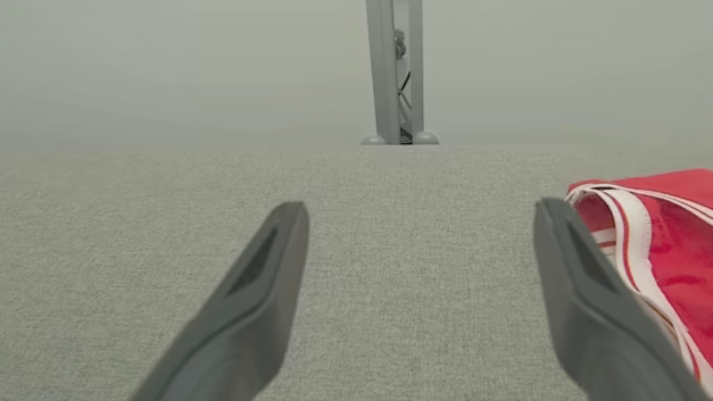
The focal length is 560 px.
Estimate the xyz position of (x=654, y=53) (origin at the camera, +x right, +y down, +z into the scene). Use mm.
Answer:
(400, -198, 708)

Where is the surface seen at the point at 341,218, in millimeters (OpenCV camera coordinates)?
(-11, 13, 402)

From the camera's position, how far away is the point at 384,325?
0.311 m

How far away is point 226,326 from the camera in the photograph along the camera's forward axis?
8.7 cm

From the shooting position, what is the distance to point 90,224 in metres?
0.437

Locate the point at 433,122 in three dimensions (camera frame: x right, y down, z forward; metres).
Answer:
(0.111, -0.114, 0.803)

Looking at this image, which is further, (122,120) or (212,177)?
(122,120)

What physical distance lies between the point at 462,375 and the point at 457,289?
0.062 meters

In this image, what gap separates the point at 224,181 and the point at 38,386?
0.691 ft

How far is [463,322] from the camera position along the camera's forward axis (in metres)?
0.309

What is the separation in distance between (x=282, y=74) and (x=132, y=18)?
0.208 meters

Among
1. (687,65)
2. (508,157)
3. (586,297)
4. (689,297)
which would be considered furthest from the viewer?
(687,65)

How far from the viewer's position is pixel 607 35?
707 millimetres

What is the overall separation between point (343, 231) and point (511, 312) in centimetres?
12.9

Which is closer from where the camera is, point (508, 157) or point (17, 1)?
point (508, 157)

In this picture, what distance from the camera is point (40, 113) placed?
0.849 m

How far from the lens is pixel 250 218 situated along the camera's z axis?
1.353 feet

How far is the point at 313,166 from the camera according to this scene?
1.583ft

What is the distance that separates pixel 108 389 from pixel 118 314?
0.183ft

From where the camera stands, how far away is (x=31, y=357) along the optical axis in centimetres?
32.0

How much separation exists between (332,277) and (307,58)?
0.488m

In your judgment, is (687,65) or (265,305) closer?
(265,305)

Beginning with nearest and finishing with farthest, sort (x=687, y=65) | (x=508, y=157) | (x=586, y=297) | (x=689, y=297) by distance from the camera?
(x=586, y=297) → (x=689, y=297) → (x=508, y=157) → (x=687, y=65)
